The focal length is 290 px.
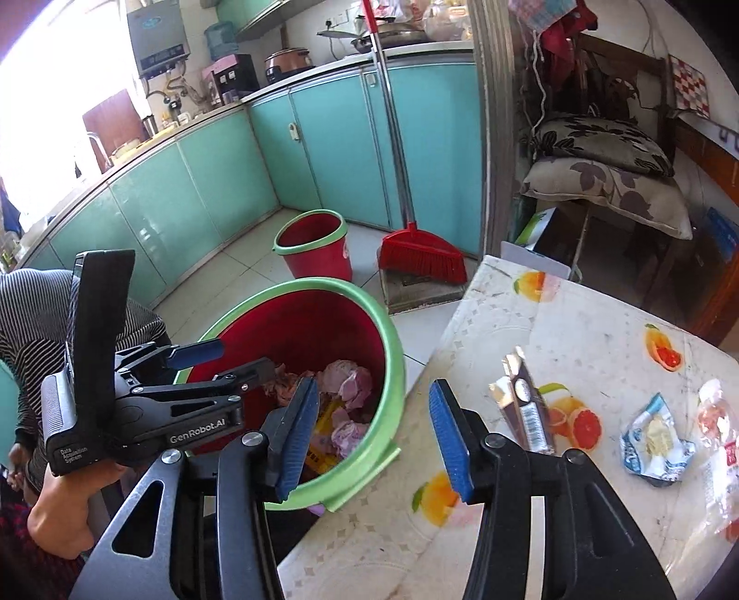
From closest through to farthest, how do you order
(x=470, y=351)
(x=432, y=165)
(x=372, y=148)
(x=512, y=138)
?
(x=470, y=351) → (x=512, y=138) → (x=432, y=165) → (x=372, y=148)

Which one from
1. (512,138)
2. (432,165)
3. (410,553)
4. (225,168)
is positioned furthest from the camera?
(225,168)

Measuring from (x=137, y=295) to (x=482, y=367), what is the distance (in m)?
1.599

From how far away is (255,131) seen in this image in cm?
124.1

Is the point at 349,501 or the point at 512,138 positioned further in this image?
the point at 512,138

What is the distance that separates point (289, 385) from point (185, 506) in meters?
0.316

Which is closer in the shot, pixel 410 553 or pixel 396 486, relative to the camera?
pixel 410 553

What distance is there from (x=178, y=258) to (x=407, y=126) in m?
1.275

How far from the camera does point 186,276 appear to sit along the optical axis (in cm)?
133.1

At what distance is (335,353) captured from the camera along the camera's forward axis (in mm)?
389

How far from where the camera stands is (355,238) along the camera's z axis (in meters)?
1.233

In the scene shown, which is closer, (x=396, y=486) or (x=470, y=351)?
(x=396, y=486)

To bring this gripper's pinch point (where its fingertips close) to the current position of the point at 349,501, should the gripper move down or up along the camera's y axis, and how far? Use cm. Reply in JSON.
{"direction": "down", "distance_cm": 11.1}

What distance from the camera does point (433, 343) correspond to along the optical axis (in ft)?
2.695

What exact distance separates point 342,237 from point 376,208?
36.9 centimetres

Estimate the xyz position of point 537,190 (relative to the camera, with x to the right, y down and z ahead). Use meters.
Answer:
(0.434, -0.315, 0.601)

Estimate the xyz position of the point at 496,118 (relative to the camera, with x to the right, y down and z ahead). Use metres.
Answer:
(0.240, -0.368, 0.413)

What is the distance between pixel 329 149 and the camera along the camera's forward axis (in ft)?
3.444

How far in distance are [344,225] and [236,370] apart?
0.759 meters

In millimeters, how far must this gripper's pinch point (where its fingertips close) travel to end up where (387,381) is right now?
89

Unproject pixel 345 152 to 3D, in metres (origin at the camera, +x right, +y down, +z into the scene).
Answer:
(-0.100, -0.640, 1.016)

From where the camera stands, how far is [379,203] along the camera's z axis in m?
1.108

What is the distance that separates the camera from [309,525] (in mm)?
179

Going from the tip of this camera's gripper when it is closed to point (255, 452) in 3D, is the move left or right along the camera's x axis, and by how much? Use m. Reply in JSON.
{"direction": "left", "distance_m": 0.035}

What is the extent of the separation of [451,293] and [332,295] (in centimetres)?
67.1

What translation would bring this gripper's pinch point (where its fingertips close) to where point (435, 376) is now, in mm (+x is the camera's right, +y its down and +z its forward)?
(57, 22, 119)

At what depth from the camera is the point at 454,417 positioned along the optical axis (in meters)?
0.091
